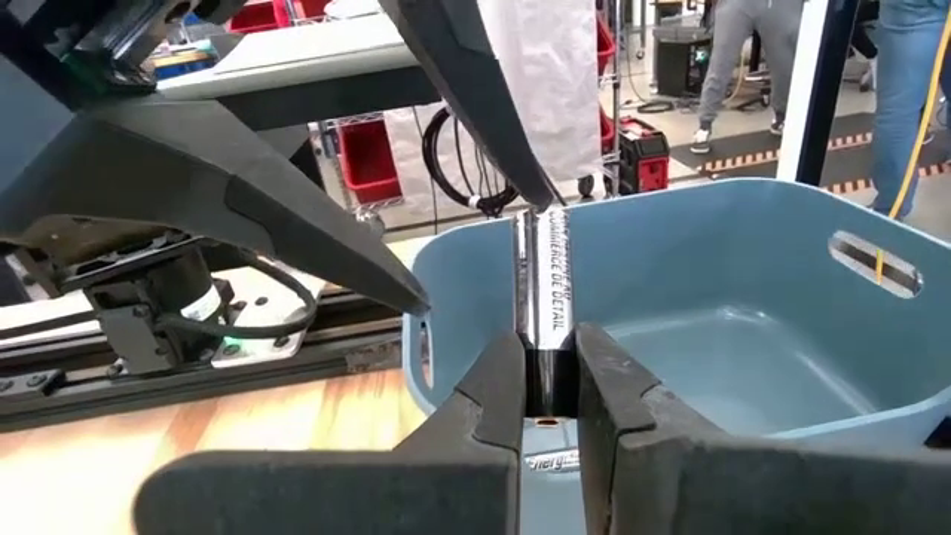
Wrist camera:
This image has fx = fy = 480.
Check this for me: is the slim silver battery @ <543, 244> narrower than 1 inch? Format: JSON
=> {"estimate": true}
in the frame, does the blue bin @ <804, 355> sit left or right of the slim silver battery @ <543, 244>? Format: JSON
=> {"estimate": "right"}
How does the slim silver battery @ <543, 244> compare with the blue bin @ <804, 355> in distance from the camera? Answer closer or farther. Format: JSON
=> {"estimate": "closer"}
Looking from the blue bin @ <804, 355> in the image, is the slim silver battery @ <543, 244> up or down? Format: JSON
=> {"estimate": "up"}
